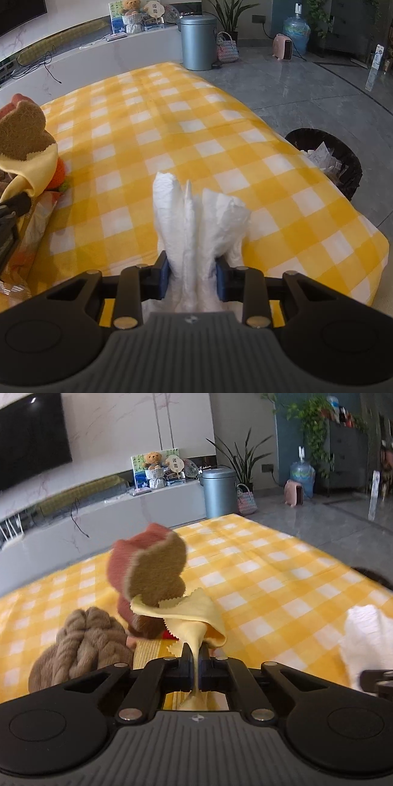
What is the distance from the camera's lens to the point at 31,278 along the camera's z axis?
0.160 meters

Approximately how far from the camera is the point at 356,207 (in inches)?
25.49

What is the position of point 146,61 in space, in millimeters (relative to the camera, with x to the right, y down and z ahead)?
(-331, -913, 1311)

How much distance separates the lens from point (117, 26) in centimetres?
118.6

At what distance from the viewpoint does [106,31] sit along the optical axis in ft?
3.961

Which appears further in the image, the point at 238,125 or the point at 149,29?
the point at 149,29

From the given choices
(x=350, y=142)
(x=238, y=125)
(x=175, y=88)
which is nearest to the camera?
(x=238, y=125)

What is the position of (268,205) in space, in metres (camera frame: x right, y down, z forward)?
(0.067, 0.008, 0.200)

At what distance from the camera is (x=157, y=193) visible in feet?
0.398

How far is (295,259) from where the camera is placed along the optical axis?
0.168 m

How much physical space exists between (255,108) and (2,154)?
103.0 cm

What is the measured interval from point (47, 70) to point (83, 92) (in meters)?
1.131

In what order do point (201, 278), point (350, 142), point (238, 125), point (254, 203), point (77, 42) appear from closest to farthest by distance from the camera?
1. point (201, 278)
2. point (254, 203)
3. point (238, 125)
4. point (350, 142)
5. point (77, 42)

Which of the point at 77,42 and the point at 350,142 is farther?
the point at 77,42

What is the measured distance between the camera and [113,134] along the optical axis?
0.277m

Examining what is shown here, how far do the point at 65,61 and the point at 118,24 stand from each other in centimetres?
46.5

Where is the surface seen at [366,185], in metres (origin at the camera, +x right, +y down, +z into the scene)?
(0.670, -0.051, 0.706)

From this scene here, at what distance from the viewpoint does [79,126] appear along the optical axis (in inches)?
11.70

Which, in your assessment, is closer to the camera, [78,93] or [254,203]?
[254,203]

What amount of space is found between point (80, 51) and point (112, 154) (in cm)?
133.4

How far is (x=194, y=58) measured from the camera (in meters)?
1.269

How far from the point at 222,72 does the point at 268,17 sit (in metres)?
1.051

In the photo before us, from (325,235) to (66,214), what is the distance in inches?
9.91
